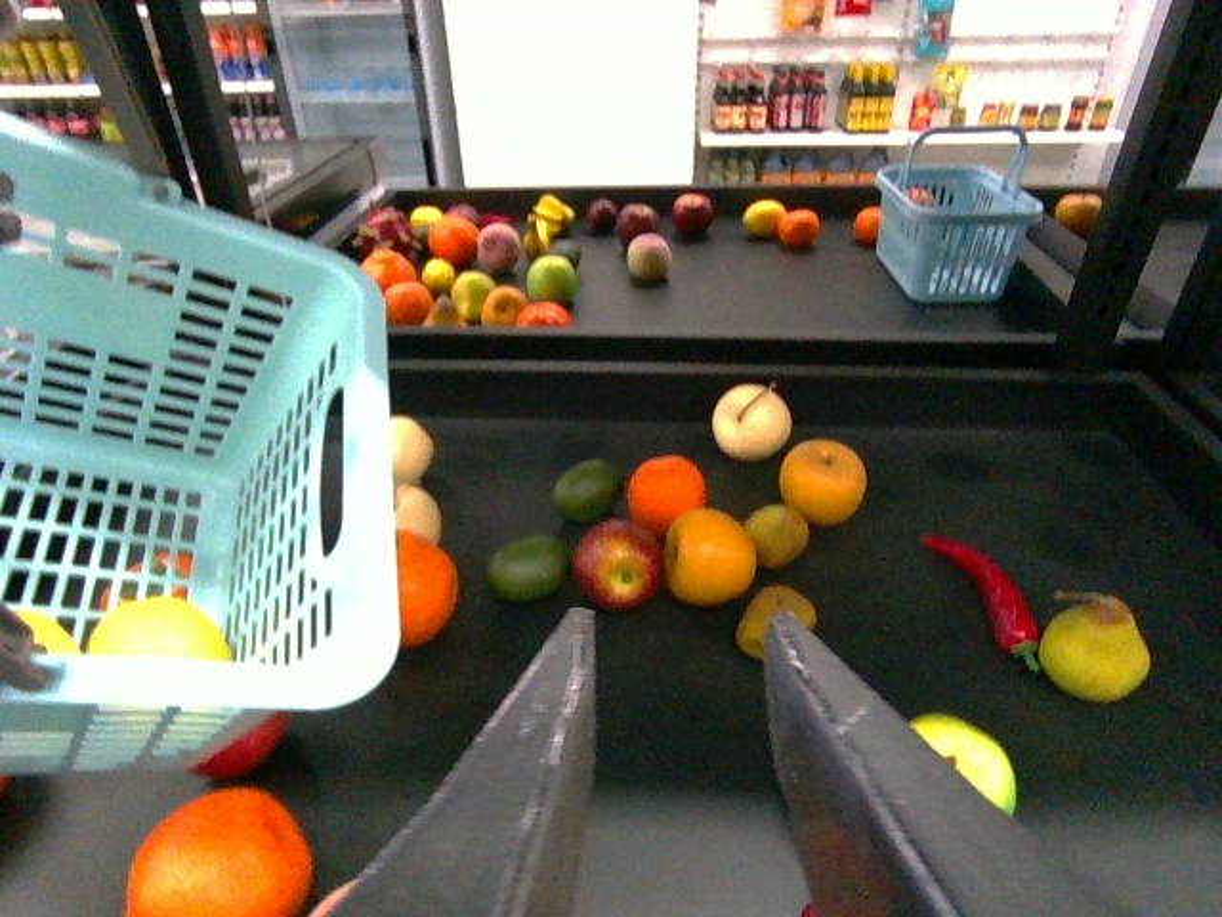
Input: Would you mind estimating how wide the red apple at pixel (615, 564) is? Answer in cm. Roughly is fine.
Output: 8 cm
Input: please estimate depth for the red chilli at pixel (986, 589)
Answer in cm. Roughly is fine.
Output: 67 cm
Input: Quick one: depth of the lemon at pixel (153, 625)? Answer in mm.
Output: 401 mm
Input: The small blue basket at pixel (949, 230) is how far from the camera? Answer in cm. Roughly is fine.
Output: 115 cm
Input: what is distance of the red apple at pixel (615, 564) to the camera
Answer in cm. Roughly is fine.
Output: 66 cm
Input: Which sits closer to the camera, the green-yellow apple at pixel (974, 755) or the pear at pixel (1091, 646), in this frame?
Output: The green-yellow apple
